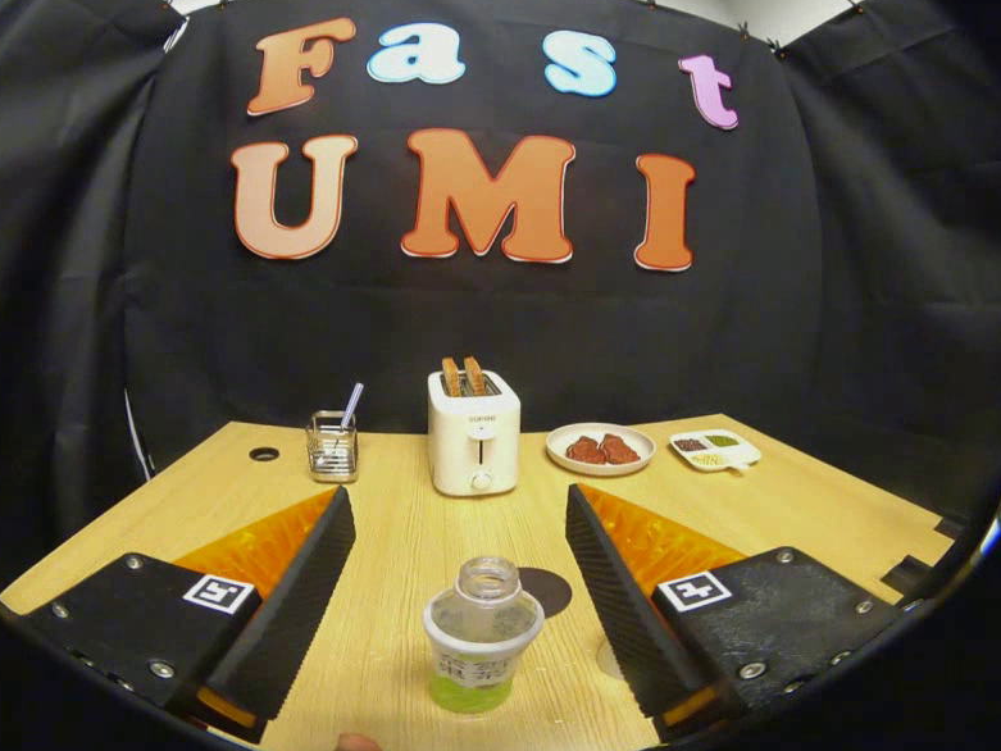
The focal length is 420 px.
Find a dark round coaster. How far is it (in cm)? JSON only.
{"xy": [546, 585], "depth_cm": 32.5}
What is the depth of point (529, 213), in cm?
80.9
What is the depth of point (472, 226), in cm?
80.2
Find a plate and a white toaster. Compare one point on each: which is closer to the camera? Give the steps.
Plate: pixel (563, 437), depth ≈ 71.0 cm
White toaster: pixel (472, 420), depth ≈ 50.4 cm
Depths: 50.4 < 71.0
Closer to the camera: white toaster
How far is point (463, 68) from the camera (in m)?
0.78
